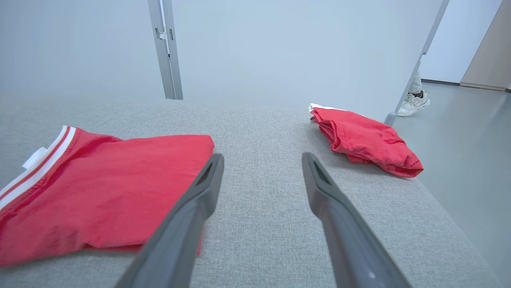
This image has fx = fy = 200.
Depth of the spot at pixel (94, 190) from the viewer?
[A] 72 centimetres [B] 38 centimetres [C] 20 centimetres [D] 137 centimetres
[C] 20 centimetres
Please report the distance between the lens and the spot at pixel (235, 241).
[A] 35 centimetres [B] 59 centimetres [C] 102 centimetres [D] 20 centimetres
[D] 20 centimetres
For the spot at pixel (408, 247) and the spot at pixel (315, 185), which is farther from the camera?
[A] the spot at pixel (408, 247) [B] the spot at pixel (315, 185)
[A] the spot at pixel (408, 247)
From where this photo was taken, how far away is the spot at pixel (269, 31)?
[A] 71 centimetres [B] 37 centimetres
[A] 71 centimetres
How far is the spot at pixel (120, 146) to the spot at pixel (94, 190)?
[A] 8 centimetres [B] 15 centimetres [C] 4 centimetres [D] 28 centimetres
[A] 8 centimetres
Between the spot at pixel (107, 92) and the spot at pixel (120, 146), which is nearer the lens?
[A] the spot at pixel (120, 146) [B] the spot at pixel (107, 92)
[A] the spot at pixel (120, 146)
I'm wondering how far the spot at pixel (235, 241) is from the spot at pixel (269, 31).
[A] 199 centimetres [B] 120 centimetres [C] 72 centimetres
[C] 72 centimetres
